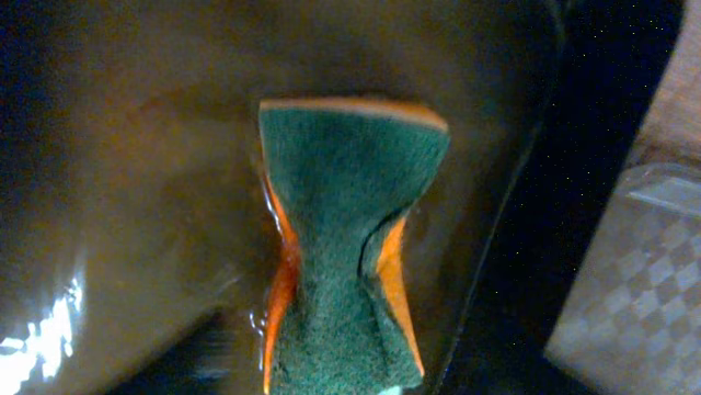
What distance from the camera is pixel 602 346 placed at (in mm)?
169

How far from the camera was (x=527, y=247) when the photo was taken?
12.3 centimetres

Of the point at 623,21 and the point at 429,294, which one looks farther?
the point at 429,294

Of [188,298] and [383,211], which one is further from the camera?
[188,298]

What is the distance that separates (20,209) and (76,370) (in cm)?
5.8

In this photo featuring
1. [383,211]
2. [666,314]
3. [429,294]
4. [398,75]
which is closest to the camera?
[383,211]

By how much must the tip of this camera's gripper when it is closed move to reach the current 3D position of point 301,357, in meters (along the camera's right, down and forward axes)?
(-0.014, 0.014, 0.010)

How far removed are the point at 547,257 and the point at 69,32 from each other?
0.522 feet

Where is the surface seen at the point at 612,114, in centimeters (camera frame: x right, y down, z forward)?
(7.8, -2.5, 10.4)

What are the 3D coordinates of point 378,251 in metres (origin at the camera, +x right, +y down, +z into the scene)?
(0.008, 0.015, 0.102)

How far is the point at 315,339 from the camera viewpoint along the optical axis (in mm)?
105

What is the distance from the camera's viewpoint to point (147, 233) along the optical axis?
11.6 cm

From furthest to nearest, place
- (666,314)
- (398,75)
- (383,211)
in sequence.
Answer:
(666,314) → (398,75) → (383,211)

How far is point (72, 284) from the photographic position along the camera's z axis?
0.115m

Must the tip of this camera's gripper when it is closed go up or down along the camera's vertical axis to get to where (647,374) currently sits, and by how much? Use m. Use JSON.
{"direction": "down", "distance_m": 0.056}

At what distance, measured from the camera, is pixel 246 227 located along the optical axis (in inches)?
4.81

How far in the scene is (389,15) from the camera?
116 millimetres

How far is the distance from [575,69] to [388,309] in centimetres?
10.3

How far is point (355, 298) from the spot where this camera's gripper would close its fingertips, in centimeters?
1.0

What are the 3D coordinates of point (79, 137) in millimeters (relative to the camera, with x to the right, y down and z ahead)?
(-82, -18, 107)

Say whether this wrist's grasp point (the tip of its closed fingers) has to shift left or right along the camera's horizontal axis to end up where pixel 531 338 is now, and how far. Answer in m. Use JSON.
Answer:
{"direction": "right", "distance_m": 0.059}

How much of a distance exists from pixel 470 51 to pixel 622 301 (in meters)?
0.138

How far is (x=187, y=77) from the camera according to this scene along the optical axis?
10.9cm

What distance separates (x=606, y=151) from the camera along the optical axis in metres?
0.103

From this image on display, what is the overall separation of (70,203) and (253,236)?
0.057m

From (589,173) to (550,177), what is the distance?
15mm
